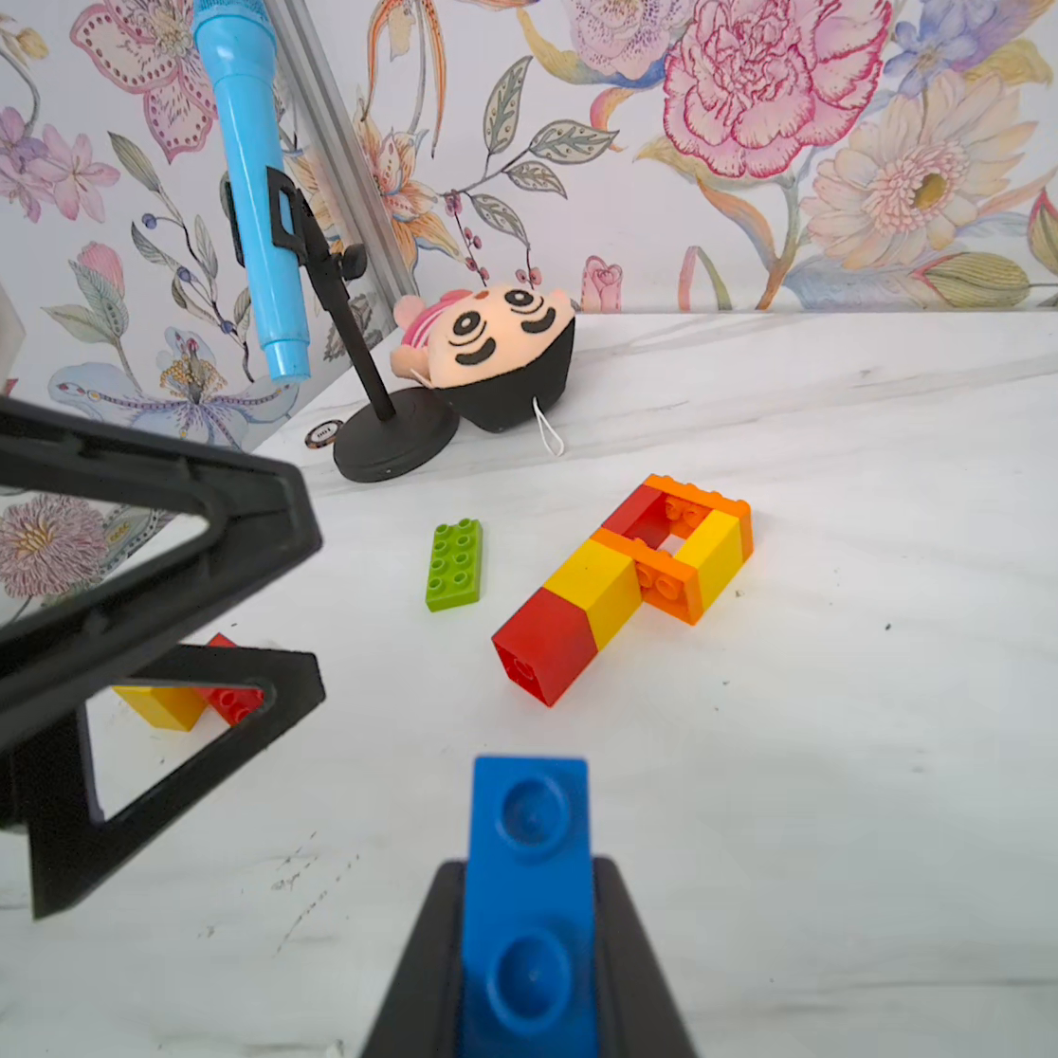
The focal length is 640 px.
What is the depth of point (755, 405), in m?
0.447
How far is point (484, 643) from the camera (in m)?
0.362
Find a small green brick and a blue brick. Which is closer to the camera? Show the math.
Small green brick: at (452, 586), depth ≈ 39.1 cm
Blue brick: at (528, 894), depth ≈ 7.8 cm
Comparison: 7.8 < 39.1
Closer to the camera: blue brick
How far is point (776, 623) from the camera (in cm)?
31.6
